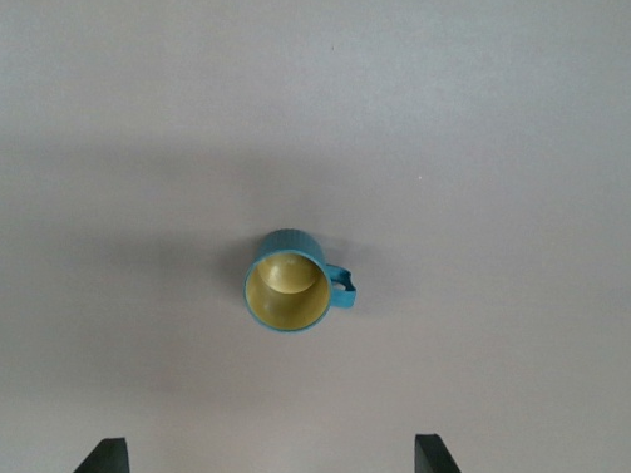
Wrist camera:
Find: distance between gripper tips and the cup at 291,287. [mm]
~376 mm
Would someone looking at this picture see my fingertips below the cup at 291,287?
yes
